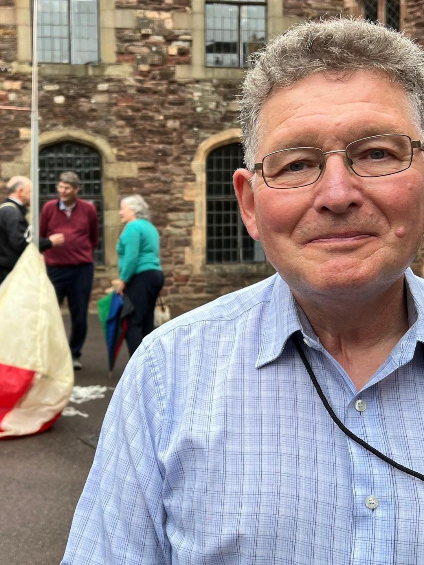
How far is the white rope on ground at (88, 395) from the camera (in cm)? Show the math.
Edges: (70, 395), (104, 395)
Actual size: about 29.3 cm
Apparent size = 104 - 70 = 34 px
Focal length: about 780 px
Distance = focal length * actual size / apparent size = 780 * 29.3 / 34 = 672.2 cm
